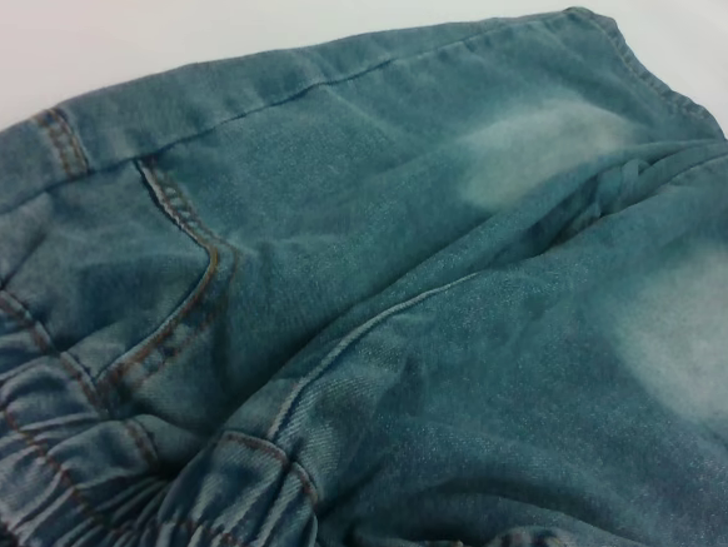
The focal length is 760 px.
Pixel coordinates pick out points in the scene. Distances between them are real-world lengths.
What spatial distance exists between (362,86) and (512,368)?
15.5 cm

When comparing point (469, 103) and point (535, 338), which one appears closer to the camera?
point (535, 338)

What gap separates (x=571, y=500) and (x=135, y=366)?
0.151 metres

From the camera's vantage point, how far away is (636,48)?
54.5 centimetres

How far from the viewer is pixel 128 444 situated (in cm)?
20.5

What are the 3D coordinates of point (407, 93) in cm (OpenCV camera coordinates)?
(2.1, -8.9, 37.8)

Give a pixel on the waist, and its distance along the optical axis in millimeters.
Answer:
(116, 497), 197 millimeters

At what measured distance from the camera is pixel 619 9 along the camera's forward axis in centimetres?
57.5

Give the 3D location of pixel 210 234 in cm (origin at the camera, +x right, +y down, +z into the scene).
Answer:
(-5.4, -1.4, 26.9)

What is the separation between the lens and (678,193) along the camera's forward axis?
1.225 ft

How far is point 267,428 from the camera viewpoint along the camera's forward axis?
219 millimetres

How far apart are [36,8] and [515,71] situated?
0.251 metres

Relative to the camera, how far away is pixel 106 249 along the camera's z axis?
241 millimetres

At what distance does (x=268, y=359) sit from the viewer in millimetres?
246

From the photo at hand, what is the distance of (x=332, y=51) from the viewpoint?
1.199 ft

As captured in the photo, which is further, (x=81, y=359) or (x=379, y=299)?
(x=379, y=299)

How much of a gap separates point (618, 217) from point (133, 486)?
0.786 ft

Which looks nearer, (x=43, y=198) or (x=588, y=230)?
(x=43, y=198)
